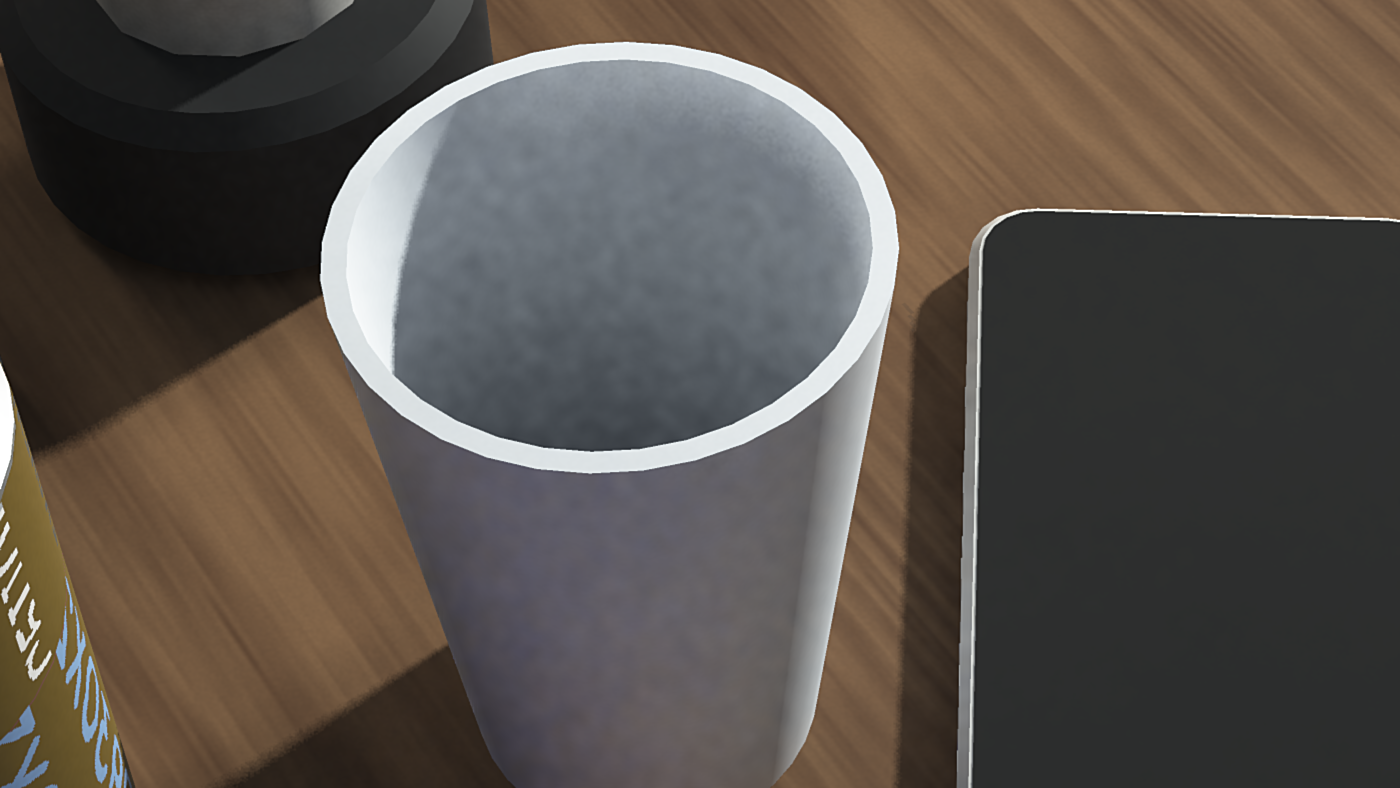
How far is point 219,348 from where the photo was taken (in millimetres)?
488

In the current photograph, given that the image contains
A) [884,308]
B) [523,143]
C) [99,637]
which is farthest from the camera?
[99,637]

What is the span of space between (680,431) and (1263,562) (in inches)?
3.25

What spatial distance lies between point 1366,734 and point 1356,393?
5.8cm

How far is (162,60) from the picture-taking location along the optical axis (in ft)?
1.569

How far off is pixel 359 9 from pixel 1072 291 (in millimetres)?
114

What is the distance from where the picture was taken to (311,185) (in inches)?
18.91

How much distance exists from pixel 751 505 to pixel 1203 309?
0.424ft

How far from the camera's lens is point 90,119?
475mm

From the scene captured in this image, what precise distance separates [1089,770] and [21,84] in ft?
0.618

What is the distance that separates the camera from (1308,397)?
46.4 cm

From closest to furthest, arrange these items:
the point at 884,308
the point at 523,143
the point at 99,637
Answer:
the point at 884,308 → the point at 523,143 → the point at 99,637

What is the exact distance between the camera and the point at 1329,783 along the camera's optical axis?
42.3cm

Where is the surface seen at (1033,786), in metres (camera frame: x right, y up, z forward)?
(0.044, -0.051, 0.424)

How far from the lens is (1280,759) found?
42.6cm

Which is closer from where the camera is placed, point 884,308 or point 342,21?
point 884,308

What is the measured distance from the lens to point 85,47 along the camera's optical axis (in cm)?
48.0

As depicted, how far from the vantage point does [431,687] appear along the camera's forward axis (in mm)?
448

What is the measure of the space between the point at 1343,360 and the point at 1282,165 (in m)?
0.048

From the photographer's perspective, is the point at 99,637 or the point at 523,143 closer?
the point at 523,143

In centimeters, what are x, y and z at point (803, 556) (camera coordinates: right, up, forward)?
(1.2, -1.9, 38.8)

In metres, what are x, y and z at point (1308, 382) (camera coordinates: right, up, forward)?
(0.088, 0.002, 0.466)

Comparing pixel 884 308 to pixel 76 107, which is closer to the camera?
pixel 884 308
